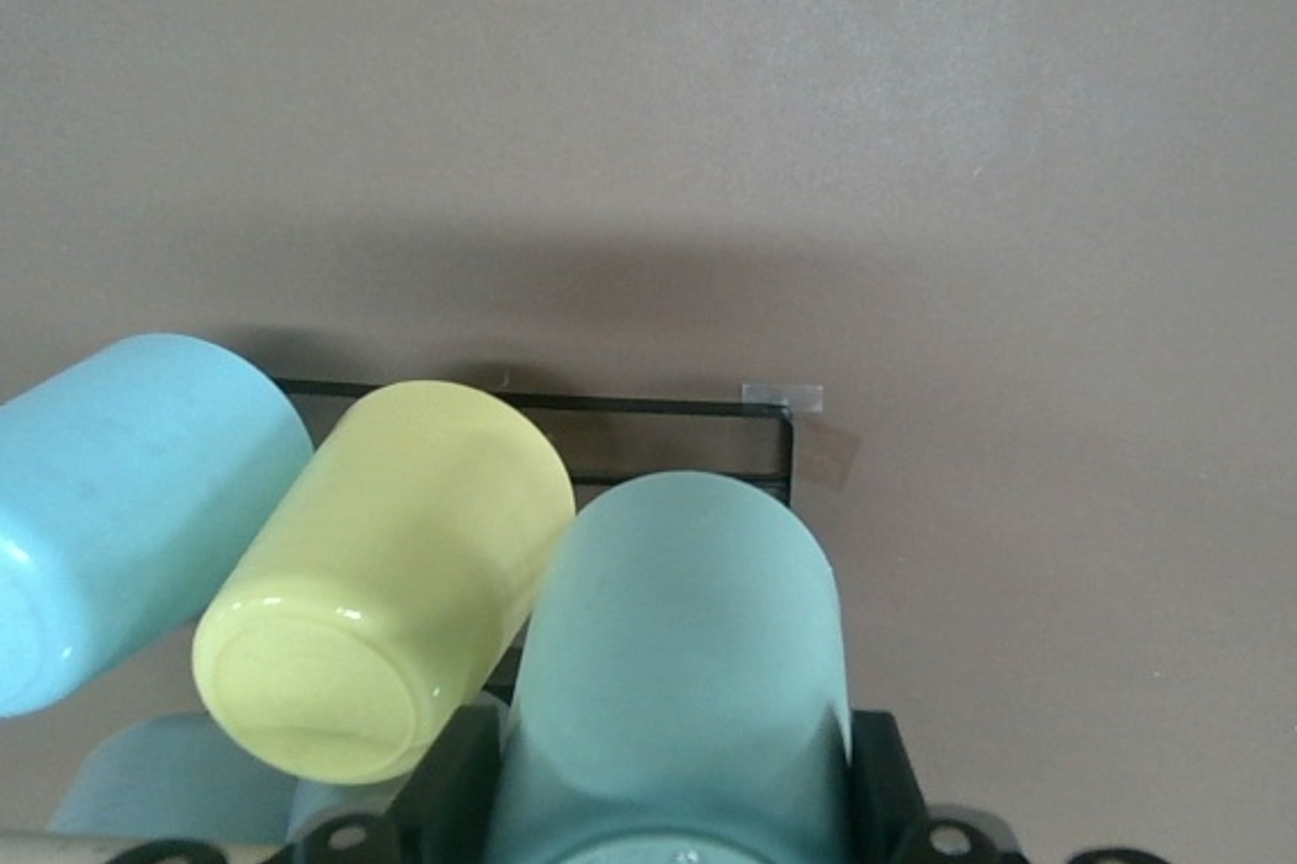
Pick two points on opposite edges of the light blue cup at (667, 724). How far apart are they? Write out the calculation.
Real span ≈ 5.6 cm
Edges: (512, 724), (846, 724)
Span in the image = 846 − 512 = 334 px
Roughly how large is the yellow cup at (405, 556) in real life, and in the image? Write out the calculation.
Real span ≈ 10.1 cm
Edges: (267, 762), (507, 407)
Span in the image = √((507 − 267)² + (762 − 407)²) = 429 px
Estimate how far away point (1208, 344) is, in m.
0.325
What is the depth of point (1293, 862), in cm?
39.5
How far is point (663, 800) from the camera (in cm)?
12.0
